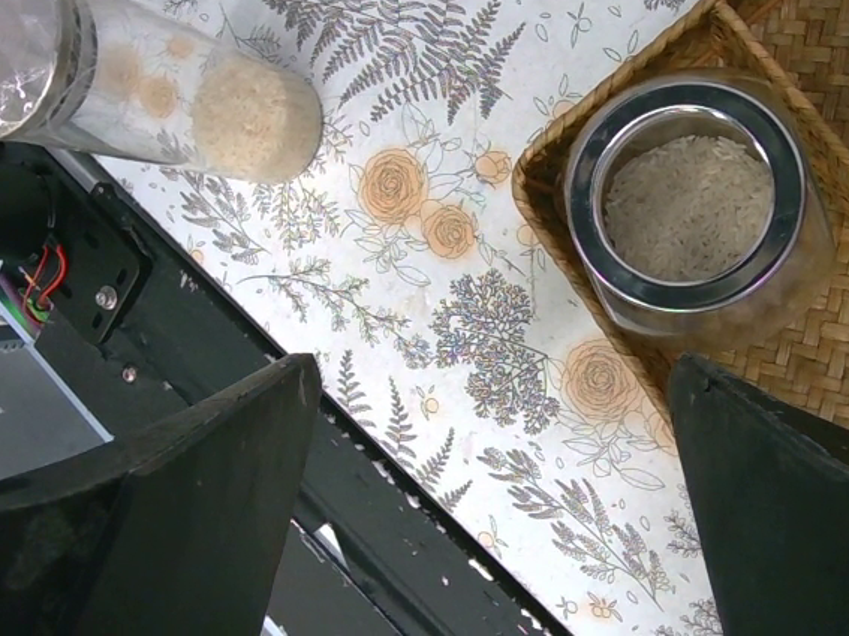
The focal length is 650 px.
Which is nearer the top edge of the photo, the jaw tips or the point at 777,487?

the jaw tips

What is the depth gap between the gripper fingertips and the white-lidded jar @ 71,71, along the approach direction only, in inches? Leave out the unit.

4.5

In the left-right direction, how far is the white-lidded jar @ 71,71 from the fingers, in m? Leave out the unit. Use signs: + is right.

-0.144

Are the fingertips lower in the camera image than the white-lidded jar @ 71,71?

yes

